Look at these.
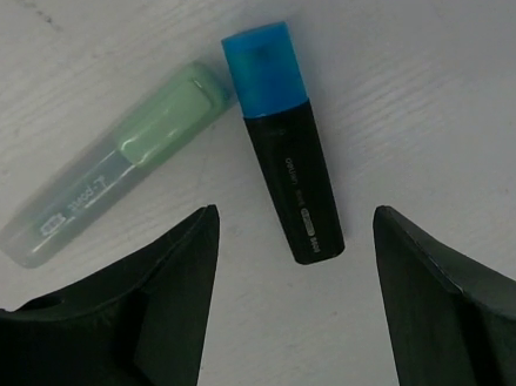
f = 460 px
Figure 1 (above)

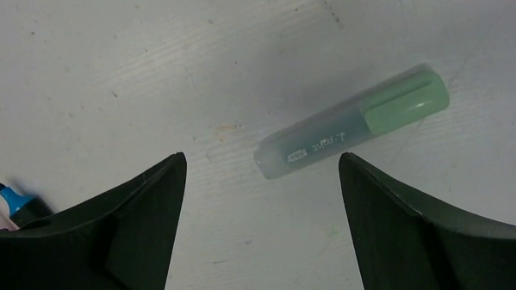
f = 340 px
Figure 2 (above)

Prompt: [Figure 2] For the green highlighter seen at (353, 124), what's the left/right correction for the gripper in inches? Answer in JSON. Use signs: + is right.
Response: {"right_in": 2.1}

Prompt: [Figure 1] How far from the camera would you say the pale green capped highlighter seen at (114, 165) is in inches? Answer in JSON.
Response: {"value_in": 7.4}

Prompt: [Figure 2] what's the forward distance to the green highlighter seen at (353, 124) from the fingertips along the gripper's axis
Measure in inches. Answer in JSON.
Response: {"value_in": 1.4}

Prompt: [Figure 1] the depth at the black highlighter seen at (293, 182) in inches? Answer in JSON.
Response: {"value_in": 7.6}

